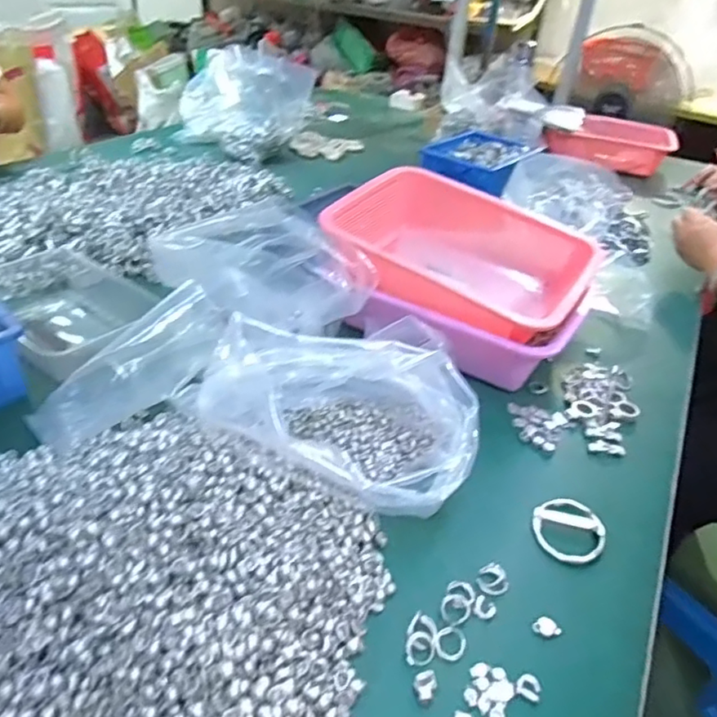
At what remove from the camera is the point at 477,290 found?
0.77 m

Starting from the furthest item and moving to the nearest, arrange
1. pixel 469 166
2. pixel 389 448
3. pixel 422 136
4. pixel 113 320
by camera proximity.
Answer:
pixel 422 136, pixel 469 166, pixel 113 320, pixel 389 448

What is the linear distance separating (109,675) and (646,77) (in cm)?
256.2

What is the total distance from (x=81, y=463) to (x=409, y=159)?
118.4 centimetres

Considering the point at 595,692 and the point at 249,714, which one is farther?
the point at 595,692

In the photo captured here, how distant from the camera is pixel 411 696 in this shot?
0.38m

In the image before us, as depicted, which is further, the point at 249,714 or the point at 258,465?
the point at 258,465

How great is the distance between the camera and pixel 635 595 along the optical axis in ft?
1.49

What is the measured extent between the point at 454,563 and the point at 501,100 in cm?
130.5

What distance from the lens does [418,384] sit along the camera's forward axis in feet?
1.75

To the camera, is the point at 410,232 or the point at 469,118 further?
the point at 469,118

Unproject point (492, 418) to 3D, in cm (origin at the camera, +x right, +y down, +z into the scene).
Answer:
(14.5, 6.5, 61.4)

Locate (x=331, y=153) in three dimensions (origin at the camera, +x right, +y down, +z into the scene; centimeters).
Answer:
(-6.3, -47.2, 131.6)

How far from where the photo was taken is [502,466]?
0.55 m

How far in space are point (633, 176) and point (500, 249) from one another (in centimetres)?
87.2

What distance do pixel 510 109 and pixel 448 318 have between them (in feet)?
3.34

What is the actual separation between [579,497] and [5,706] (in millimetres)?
465

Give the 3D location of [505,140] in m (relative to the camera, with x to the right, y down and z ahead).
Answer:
(0.326, -0.482, 1.264)

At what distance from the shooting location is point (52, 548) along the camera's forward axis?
0.38 m

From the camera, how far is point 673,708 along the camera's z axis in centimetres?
103.1

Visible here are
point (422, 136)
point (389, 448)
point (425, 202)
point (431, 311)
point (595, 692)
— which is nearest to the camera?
point (595, 692)

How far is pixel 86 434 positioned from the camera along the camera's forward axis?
525mm

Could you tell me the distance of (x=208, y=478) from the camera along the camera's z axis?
0.44 meters
